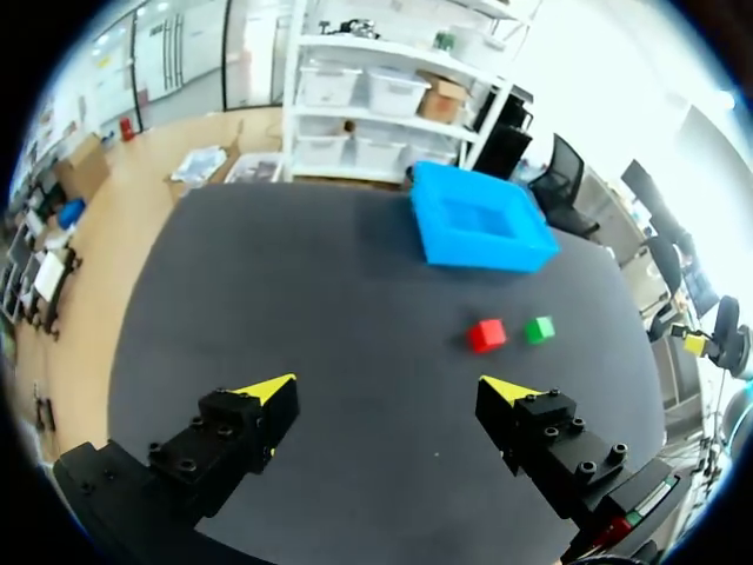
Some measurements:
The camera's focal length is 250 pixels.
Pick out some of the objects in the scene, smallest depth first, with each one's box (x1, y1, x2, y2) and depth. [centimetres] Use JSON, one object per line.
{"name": "red cube", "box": [468, 319, 507, 353], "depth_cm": 26.9}
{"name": "green cube", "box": [525, 317, 555, 345], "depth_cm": 29.8}
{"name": "blue plastic bin", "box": [411, 161, 559, 273], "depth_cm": 41.9}
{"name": "clear plastic storage box", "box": [367, 67, 431, 117], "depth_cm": 94.2}
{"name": "cardboard box", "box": [418, 72, 468, 124], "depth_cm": 103.0}
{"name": "white metal shelf", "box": [293, 101, 479, 142], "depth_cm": 103.0}
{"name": "clear plastic storage box", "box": [295, 118, 349, 167], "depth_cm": 119.7}
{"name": "clear plastic storage box", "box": [354, 122, 407, 171], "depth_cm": 127.7}
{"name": "black office chair", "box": [528, 134, 600, 239], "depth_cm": 129.8}
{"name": "clear plastic storage box", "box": [405, 132, 458, 166], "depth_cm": 133.2}
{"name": "white metal shelf", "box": [291, 144, 405, 184], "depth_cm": 137.3}

